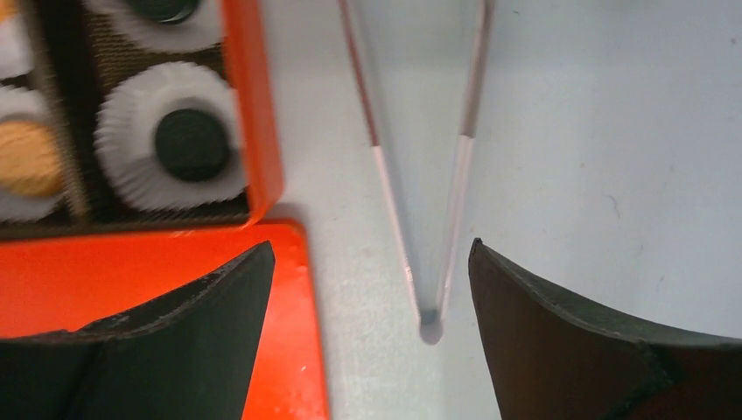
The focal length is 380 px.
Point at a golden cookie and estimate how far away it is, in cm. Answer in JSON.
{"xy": [29, 153], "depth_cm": 23.3}
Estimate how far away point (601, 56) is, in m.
0.237
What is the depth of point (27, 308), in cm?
27.5
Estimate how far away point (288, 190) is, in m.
0.258
